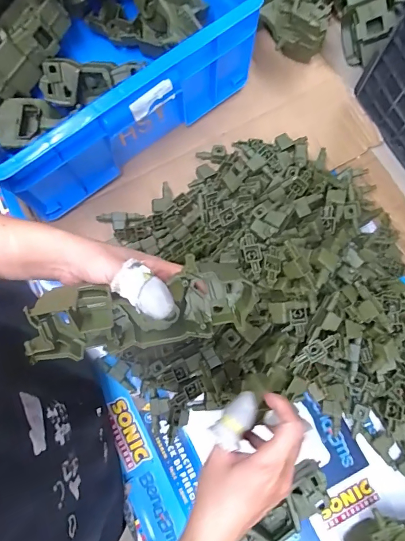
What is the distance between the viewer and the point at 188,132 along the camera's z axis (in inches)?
22.73

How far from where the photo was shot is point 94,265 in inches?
11.72

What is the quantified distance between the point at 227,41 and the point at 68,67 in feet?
0.737

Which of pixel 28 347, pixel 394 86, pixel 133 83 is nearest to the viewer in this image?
pixel 28 347

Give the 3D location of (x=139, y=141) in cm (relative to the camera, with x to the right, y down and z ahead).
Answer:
(-9.4, -19.2, 54.8)

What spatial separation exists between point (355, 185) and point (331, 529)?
0.467 m

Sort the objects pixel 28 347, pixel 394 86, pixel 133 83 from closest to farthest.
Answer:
pixel 28 347 → pixel 133 83 → pixel 394 86

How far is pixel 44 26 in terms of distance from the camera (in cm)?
52.0

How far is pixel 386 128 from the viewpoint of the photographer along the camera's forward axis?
1.805ft

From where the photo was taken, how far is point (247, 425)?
0.296 m

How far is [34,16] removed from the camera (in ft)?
1.684

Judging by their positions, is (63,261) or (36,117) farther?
(36,117)

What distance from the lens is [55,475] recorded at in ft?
0.839

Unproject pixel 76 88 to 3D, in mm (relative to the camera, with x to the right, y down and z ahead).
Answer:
(-180, -261, 527)

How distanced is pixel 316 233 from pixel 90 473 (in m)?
0.364

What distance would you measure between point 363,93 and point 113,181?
0.408 meters

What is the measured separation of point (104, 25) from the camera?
0.577 metres

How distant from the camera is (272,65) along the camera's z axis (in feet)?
1.971

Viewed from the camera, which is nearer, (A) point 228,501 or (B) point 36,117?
(A) point 228,501

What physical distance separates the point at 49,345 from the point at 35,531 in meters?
0.125

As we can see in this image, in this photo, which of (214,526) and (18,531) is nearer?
(18,531)

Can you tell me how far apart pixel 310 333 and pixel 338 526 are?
0.254 metres

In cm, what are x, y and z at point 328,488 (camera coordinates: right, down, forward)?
(16.2, 28.1, 47.5)
